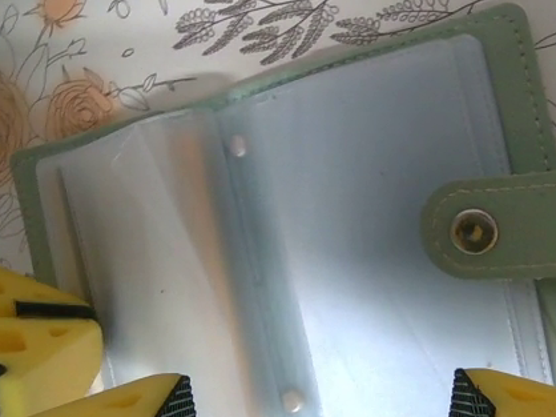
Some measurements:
Looking through the camera, the spot at <528, 303> is about 0.12m away.
The spot at <260, 223> and the spot at <353, 400> are 0.05m apart.
The segment joining the spot at <57, 332> and the spot at <528, 303> has a length of 0.12m.
The camera depth at the spot at <353, 400> is 0.14m.
Ranking the spot at <57, 332> and the spot at <95, 95> by depth, the farther comes out as the spot at <95, 95>.
Seen from the camera, the spot at <230, 299> lies at a depth of 0.14m.
The distance from the camera to the spot at <430, 411> is 0.13m.
